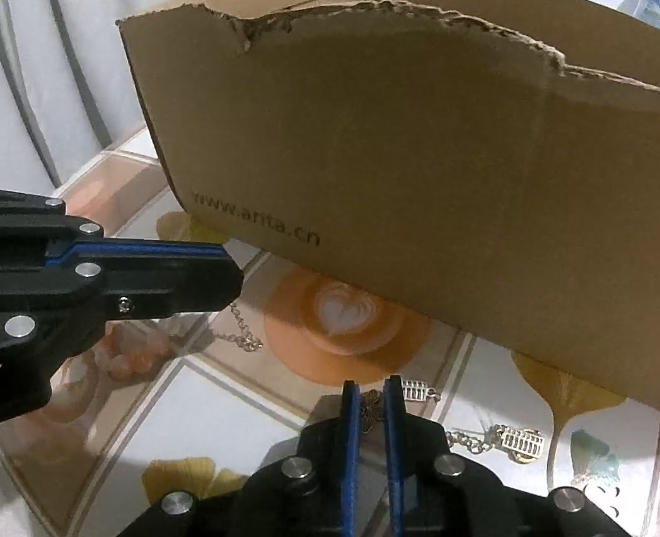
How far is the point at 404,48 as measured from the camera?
3.13 inches

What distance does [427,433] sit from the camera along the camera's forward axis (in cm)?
8.6

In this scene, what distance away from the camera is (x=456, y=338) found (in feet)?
0.469

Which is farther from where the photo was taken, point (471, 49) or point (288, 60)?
point (288, 60)

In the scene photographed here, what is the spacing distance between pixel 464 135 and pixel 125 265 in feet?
0.312

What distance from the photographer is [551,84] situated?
2.61 inches

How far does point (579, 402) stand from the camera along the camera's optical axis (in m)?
0.118

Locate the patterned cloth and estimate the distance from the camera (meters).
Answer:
[222, 386], 0.138 meters

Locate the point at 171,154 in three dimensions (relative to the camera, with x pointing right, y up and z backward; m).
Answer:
(-0.076, 0.055, -0.170)

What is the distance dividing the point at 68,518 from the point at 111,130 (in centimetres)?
140.3

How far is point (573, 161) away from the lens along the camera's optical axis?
75 mm

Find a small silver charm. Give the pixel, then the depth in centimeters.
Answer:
[415,389], 13.1 centimeters

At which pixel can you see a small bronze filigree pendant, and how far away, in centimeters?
[371,408], 12.7 centimeters

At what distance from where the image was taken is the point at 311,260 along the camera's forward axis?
166mm

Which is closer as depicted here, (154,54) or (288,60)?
(288,60)

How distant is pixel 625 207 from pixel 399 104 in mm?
62

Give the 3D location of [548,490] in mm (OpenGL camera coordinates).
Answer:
(72, -74, -99)

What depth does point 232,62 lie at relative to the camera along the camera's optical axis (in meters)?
0.109

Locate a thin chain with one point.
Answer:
[244,329]

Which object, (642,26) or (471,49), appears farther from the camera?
(642,26)
